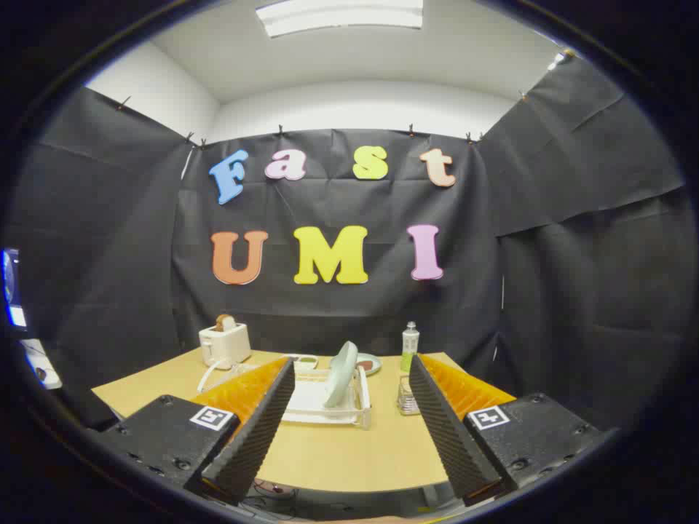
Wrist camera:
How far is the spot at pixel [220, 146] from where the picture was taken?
45.8 inches
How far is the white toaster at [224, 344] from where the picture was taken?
26.7 inches
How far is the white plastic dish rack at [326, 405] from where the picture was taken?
18.8 inches
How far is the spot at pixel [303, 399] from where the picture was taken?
20.5 inches
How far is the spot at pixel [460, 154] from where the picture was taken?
46.9 inches
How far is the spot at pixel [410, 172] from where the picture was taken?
46.1 inches
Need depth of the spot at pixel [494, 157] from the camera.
39.9 inches
